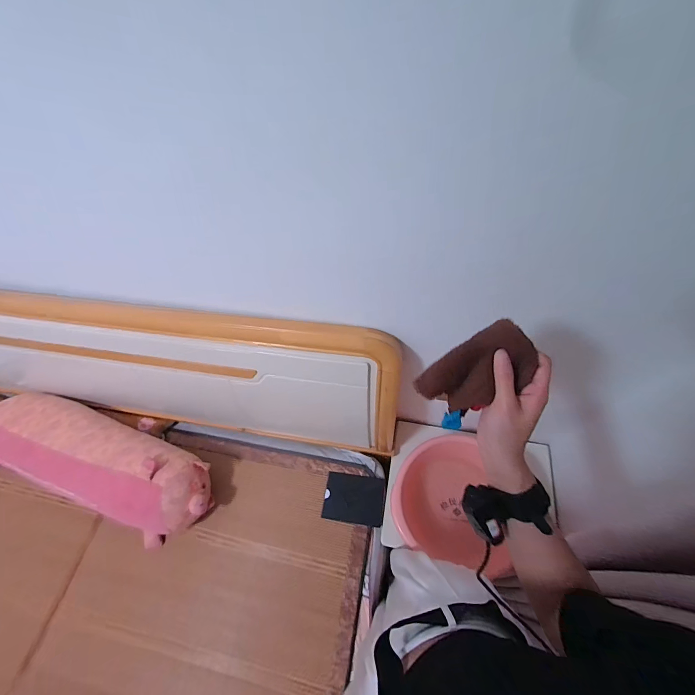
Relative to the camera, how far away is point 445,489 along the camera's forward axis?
0.983m

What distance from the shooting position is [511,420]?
1.119 feet

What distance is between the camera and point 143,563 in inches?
38.88

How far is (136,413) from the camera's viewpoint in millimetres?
1209

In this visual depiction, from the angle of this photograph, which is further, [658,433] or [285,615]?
[285,615]

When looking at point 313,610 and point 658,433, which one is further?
point 313,610

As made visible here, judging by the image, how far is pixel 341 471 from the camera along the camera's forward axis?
1.059 meters

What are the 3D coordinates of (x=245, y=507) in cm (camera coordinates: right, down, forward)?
(-32.9, 52.1, 104.6)

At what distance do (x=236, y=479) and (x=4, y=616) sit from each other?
32.98 inches

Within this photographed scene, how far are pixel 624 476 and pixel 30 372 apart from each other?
2.049m

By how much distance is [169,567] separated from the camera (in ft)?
3.206

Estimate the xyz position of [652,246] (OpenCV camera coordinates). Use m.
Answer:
(0.434, -0.143, 0.449)

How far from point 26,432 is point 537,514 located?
1432 millimetres

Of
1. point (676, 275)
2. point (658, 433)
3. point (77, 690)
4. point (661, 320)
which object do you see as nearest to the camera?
point (676, 275)

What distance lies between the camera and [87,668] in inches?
34.99

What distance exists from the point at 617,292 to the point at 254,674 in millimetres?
1238

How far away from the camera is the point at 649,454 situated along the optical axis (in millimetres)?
658

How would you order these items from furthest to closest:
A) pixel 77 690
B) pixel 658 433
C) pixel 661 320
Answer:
pixel 77 690
pixel 658 433
pixel 661 320

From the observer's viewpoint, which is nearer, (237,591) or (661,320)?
(661,320)

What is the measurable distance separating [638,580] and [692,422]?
11.90 inches

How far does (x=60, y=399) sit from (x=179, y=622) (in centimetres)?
83.6

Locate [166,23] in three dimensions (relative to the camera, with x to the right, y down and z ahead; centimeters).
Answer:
(-80.4, -144.1, 144.4)

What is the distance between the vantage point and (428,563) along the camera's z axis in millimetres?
596
